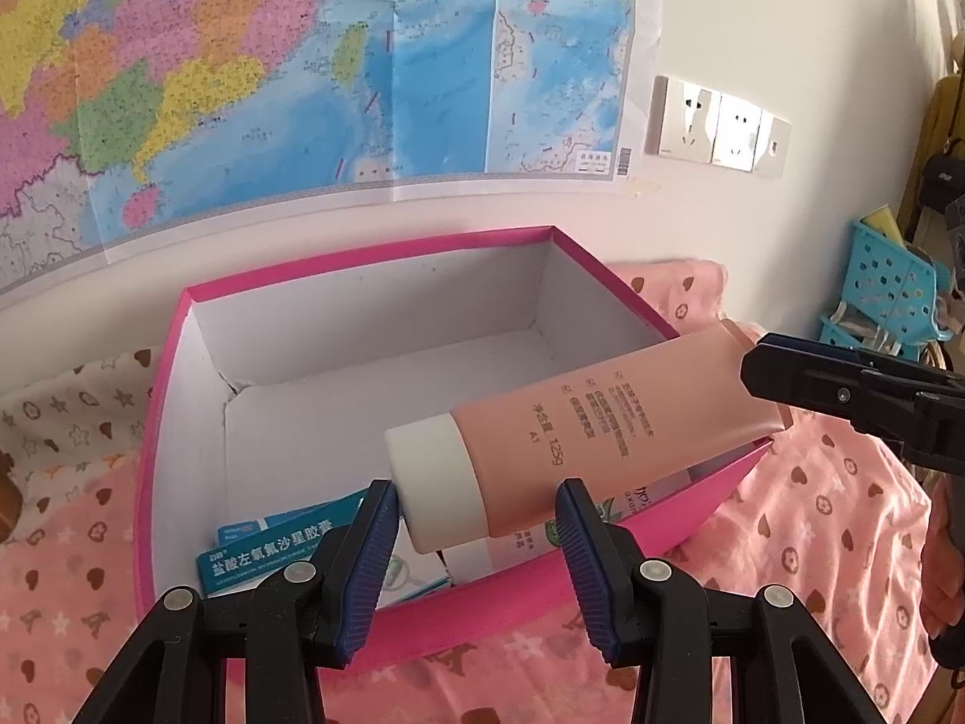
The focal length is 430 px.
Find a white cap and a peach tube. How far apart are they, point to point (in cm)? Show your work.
White cap: pixel (433, 473), depth ≈ 11.9 cm
Peach tube: pixel (483, 469), depth ≈ 12.1 cm
Offset in the image plane ≈ 1.4 cm
Depth offset = 12.1 - 11.9 = 0.2 cm
Total distance = sqrt(offset in the image plane^2 + depth offset^2) = sqrt(1.4^2 + 0.2^2) = 1.4 cm
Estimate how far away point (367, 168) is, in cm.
28.3
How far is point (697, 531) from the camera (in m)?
0.25
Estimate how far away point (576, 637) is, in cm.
20.4
